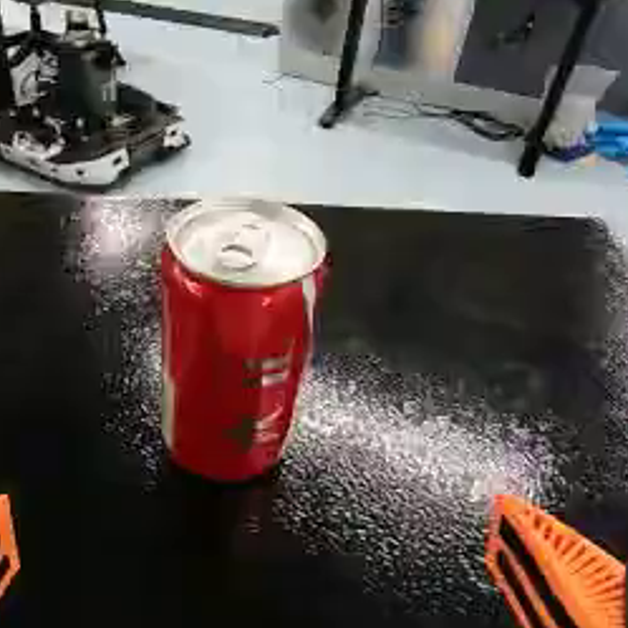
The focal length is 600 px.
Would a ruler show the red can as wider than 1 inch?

Yes

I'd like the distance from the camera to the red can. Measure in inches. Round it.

8 inches, roughly.

